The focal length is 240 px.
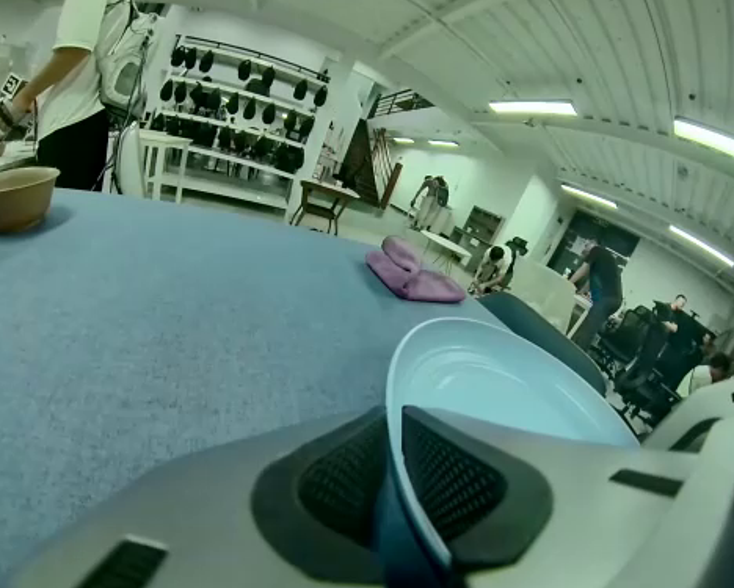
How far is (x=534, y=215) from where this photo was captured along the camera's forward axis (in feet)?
11.882

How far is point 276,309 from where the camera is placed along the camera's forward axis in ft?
0.632

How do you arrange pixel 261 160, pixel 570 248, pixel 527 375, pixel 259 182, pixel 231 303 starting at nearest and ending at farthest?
pixel 231 303 < pixel 527 375 < pixel 261 160 < pixel 259 182 < pixel 570 248

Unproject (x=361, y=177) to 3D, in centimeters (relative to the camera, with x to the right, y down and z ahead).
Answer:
(-14.7, -251.6, 482.1)

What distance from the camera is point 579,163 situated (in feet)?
8.674

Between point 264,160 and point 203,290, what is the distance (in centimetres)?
321.6

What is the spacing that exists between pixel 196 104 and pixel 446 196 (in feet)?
13.651

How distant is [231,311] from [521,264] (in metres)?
0.969

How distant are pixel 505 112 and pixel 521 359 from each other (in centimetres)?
398.8

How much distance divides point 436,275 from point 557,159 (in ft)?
15.030

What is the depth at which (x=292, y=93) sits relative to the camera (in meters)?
2.336

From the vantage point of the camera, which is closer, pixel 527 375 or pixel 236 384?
pixel 236 384

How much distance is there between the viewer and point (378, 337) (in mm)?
209

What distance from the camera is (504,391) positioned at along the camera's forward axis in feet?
0.590

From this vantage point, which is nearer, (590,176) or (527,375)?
(527,375)

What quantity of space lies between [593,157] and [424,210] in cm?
300.8

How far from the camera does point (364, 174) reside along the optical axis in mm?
4823

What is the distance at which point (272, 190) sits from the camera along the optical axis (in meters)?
3.186

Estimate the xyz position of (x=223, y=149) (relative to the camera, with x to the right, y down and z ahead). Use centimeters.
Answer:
(-176.6, -172.5, 239.4)

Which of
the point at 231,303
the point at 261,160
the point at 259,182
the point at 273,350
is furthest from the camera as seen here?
the point at 259,182

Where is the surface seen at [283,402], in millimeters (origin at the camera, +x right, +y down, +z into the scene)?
(-48, 61, 125)

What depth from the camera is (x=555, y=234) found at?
13.019 feet

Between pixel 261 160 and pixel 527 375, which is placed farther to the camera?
pixel 261 160
